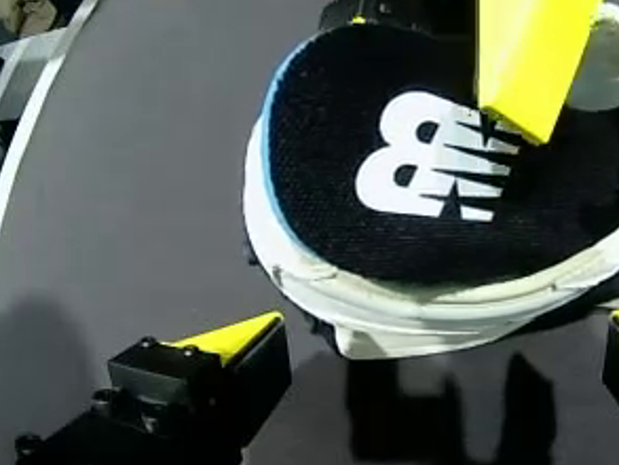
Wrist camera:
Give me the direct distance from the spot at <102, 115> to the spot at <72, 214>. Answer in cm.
A string stretched from the spot at <102, 115> to the spot at <72, 214> would measure 7.7 cm.
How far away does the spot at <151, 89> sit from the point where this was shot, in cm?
From the viewpoint of this photo, the spot at <151, 89> is 29.9 cm away.
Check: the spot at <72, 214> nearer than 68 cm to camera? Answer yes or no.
yes
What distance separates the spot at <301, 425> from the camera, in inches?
Seen from the camera, the spot at <301, 425> lies at a depth of 7.9 in.
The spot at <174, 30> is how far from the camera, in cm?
The depth of the spot at <174, 30> is 31.7 cm.
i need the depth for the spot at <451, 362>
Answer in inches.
The spot at <451, 362> appears at a camera distance of 7.5 in.
